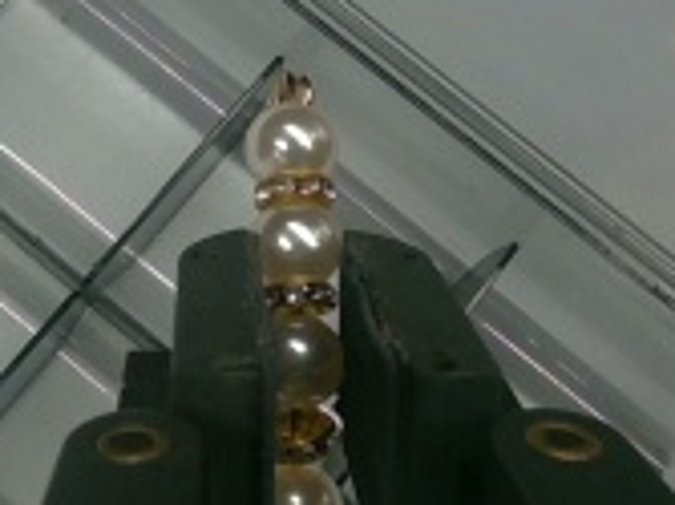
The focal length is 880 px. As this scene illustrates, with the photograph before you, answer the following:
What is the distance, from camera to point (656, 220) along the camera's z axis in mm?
197

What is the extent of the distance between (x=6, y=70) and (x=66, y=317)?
2.31 inches

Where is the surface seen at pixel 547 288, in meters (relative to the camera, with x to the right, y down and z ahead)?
(0.043, 0.008, 0.192)

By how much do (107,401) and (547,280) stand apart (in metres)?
0.094

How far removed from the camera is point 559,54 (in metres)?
0.206

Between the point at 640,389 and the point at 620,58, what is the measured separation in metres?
0.075

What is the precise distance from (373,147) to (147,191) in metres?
0.049

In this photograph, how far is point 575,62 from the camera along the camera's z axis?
20.7cm

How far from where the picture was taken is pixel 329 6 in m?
0.160

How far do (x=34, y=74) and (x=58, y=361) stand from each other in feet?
0.209

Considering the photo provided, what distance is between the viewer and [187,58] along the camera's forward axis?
194 mm

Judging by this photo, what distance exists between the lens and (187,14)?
0.635 ft

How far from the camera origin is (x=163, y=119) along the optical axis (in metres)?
0.191

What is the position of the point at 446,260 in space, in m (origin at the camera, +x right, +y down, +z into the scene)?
(0.023, 0.002, 0.195)

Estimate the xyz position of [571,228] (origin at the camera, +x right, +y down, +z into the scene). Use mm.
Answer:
(41, -4, 163)

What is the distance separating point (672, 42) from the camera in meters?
0.214

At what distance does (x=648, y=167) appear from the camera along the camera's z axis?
0.662ft

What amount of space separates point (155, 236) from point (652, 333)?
0.332 feet
